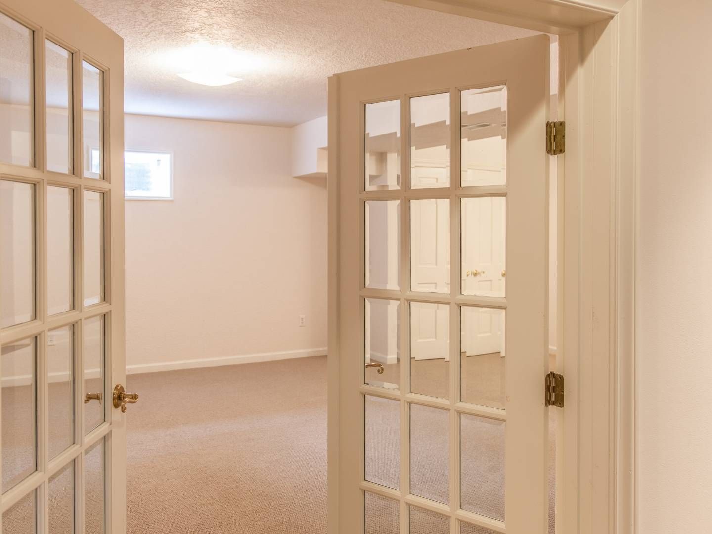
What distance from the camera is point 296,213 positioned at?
731 cm

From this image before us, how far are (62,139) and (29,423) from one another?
2.10ft

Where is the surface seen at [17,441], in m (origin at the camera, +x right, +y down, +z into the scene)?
(-0.70, 0.36, 1.32)

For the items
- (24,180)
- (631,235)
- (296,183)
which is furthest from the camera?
(296,183)

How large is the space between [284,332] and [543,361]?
18.7 feet

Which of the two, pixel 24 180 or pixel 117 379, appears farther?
pixel 117 379

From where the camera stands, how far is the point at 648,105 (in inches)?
63.1

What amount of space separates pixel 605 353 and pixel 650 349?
0.14 meters

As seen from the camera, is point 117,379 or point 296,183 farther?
point 296,183

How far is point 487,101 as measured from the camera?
6.12ft

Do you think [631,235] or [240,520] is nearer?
[631,235]

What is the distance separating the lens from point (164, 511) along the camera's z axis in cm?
323

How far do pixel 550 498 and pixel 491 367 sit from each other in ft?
5.44

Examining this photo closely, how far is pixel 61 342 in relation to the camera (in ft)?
4.94

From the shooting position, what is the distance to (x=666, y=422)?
165cm

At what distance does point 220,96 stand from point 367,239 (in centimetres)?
375

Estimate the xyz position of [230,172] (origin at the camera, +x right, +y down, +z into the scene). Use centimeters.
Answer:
(-133, -101, 687)

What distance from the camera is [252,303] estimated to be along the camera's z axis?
706cm

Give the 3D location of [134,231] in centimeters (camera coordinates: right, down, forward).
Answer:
(-219, -35, 638)

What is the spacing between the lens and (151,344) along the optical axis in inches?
255

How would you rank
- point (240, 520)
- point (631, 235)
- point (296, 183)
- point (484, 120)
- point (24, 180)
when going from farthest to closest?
point (296, 183) → point (240, 520) → point (484, 120) → point (631, 235) → point (24, 180)

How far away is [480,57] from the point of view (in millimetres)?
1852

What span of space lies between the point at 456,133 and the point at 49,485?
1.41 metres
